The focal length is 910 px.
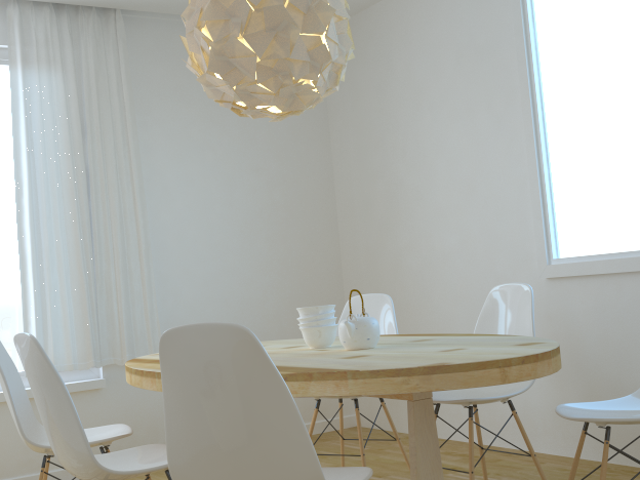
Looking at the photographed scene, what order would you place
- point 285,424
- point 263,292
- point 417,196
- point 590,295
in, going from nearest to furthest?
point 285,424
point 590,295
point 417,196
point 263,292

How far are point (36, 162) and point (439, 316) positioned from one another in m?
2.46

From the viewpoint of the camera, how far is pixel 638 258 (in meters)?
4.03

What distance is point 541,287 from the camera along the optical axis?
4.62m

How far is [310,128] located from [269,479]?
4280 millimetres

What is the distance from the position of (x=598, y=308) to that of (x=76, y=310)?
9.20 ft

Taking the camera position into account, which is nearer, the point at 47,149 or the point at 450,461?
the point at 450,461

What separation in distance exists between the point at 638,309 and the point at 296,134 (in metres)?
2.76

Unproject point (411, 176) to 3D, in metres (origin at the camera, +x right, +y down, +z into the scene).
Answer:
(0.56, -0.38, 5.48)

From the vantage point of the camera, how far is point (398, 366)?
2421 mm

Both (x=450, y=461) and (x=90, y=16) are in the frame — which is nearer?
(x=450, y=461)

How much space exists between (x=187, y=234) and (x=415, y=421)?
311 cm

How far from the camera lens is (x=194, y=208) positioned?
565 centimetres

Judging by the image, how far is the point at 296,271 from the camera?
236 inches

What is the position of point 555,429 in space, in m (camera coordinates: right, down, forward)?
(1.19, 0.96, 4.58)

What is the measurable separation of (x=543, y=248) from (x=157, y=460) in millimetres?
2388

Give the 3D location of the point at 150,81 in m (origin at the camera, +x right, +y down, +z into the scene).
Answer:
(-1.04, -0.97, 5.58)

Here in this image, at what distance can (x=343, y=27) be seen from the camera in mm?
3250

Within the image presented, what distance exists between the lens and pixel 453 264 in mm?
5188

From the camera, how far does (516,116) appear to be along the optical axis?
4706 millimetres

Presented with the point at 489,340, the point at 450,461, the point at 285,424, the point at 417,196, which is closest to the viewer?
the point at 285,424

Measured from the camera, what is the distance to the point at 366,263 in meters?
5.94

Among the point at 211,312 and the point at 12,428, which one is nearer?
the point at 12,428
